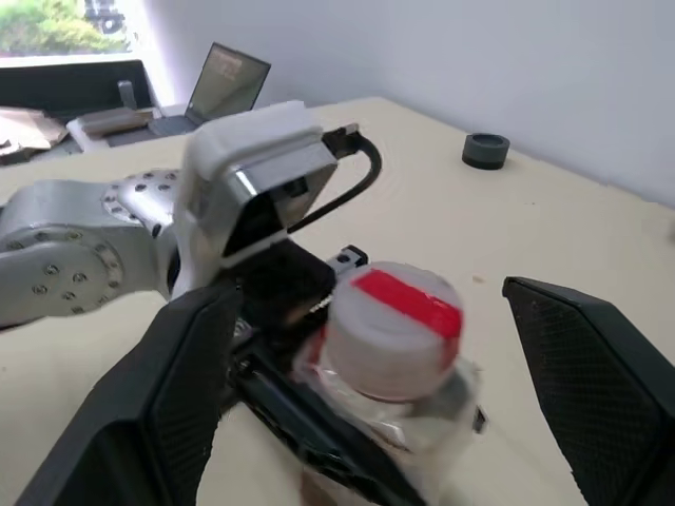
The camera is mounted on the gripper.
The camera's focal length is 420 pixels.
the spot at (54,416) depth estimate (centimetres) = 28.2
farther from lens, the spot at (257,156) or the spot at (331,137) = spot at (331,137)
lens-to-spot at (576,391) distance (centimetres) = 7.4
closer: the spot at (80,192) or the spot at (384,306) = spot at (384,306)
the spot at (297,439) range from camera (centimetres) = 13.5
line length the spot at (80,192) to the spot at (384,306) (centimetres) = 18.9
